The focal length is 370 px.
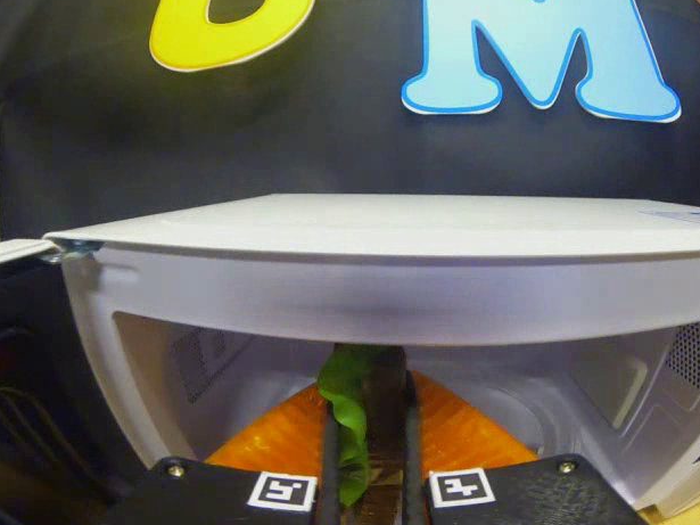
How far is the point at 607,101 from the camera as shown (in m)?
0.31

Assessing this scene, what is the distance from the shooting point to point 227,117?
15.88 inches

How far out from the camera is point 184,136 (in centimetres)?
41.9

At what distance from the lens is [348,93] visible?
1.215 feet

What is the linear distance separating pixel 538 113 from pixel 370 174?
0.665 feet

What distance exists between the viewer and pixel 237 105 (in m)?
0.40

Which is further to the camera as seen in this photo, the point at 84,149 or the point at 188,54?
the point at 84,149

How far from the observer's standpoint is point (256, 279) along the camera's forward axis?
93mm

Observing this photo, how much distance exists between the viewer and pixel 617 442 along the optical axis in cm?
17.4

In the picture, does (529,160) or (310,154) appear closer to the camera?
(529,160)

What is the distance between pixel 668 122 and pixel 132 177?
0.71 m

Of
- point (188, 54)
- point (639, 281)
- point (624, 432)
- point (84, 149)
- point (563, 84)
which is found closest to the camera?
point (639, 281)

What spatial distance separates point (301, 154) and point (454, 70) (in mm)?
203

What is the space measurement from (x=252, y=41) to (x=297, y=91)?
0.11 metres

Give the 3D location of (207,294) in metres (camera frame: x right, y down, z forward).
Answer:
(-0.039, 0.011, 0.098)

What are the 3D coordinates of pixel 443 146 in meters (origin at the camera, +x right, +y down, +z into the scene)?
(0.097, -0.139, 0.364)

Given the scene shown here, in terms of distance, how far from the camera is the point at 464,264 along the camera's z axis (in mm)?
85

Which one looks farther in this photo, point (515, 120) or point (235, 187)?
point (235, 187)

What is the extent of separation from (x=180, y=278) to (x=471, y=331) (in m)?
0.08

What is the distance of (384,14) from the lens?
13.35 inches

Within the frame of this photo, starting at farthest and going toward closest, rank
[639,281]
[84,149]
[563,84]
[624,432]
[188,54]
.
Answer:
[84,149]
[188,54]
[563,84]
[624,432]
[639,281]

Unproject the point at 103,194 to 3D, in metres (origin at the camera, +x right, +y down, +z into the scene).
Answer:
(-0.375, -0.107, 0.465)

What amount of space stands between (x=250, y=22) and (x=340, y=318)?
18.47 inches
